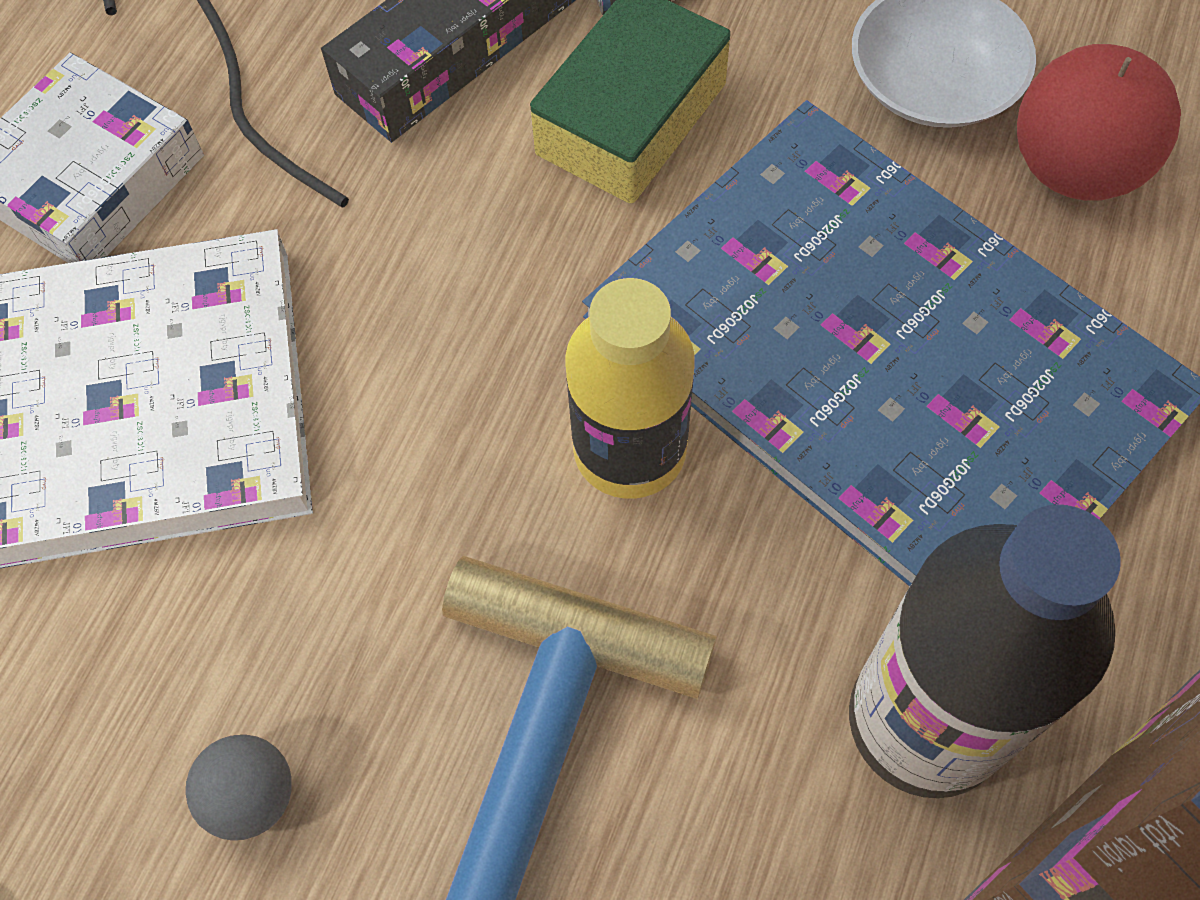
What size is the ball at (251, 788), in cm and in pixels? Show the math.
Real span ≈ 3.9 cm
Endpoints: (186, 788), (291, 788)
Apparent span = 291 − 186 = 105 px
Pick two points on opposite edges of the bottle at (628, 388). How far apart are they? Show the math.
Real span ≈ 4.9 cm
Endpoints: (567, 388), (692, 388)
Apparent span = 692 − 567 = 125 px
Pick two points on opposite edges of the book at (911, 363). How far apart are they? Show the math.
Real span ≈ 23.4 cm
Endpoints: (703, 192), (1099, 518)
Apparent span = √((1099 − 703)² + (518 − 192)²) = 513 px
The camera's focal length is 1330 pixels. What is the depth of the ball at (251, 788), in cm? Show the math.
Depth = focal length × real span ÷ apparent span = 1330 × 3.9 ÷ 105 = 49.4 cm
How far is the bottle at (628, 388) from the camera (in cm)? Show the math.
Depth = focal length × real span ÷ apparent span = 1330 × 4.9 ÷ 125 = 52.1 cm
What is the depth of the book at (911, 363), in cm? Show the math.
Depth = focal length × real span ÷ apparent span = 1330 × 23.4 ÷ 513 = 60.7 cm
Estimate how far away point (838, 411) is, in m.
0.585
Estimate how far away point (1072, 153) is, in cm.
60.2
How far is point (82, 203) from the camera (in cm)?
62.3
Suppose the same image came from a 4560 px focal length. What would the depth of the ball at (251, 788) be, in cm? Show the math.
Depth = focal length × real span ÷ apparent span = 4560 × 3.9 ÷ 105 = 169.4 cm
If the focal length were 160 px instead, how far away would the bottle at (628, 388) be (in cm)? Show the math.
Depth = focal length × real span ÷ apparent span = 160 × 4.9 ÷ 125 = 6.3 cm
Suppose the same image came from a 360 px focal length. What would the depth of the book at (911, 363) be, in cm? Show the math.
Depth = focal length × real span ÷ apparent span = 360 × 23.4 ÷ 513 = 16.4 cm
